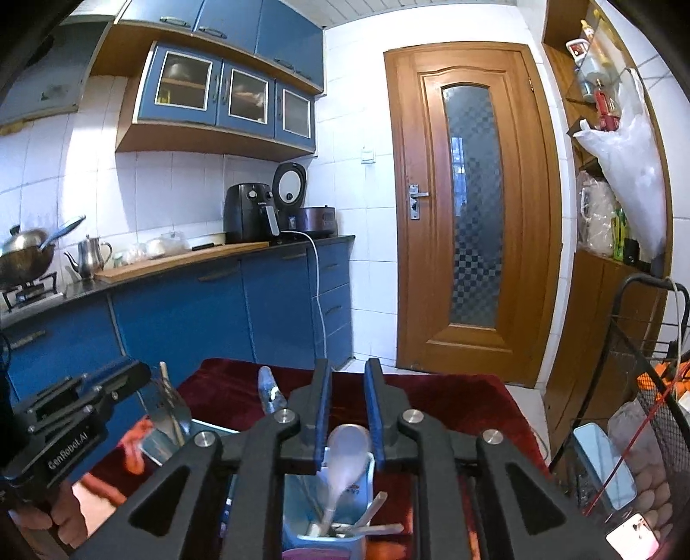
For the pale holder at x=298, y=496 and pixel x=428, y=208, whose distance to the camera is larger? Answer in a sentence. Out of the pale holder at x=298, y=496 and pixel x=428, y=208, the one further from the camera is pixel x=428, y=208.
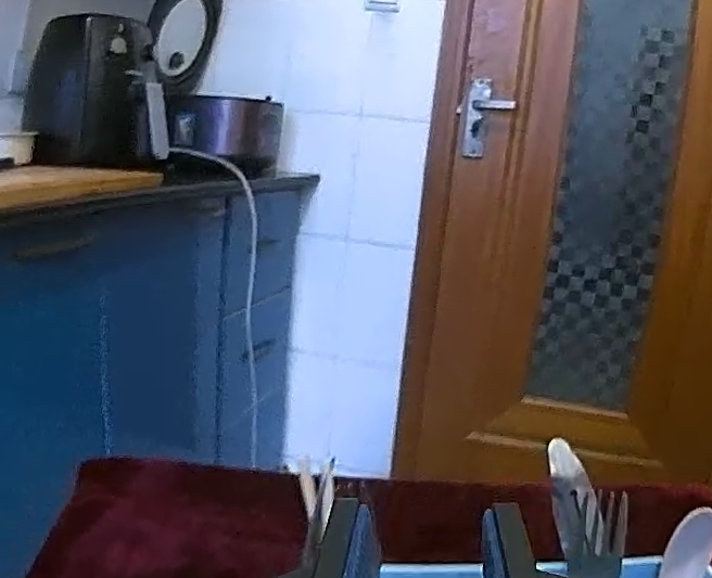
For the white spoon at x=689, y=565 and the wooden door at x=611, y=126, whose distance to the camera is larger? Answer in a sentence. Out of the white spoon at x=689, y=565 and the wooden door at x=611, y=126, the one further from the camera is the wooden door.
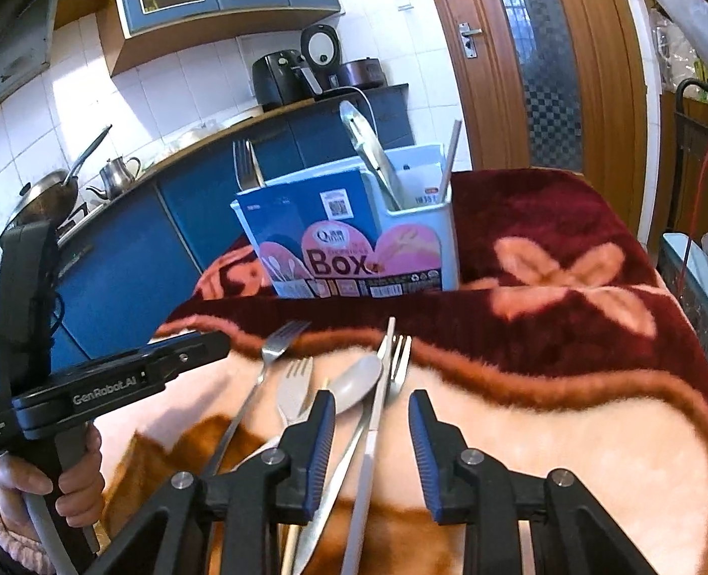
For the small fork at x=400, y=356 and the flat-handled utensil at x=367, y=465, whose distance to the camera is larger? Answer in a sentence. Out of the small fork at x=400, y=356 and the flat-handled utensil at x=367, y=465, the one further from the camera is the small fork.
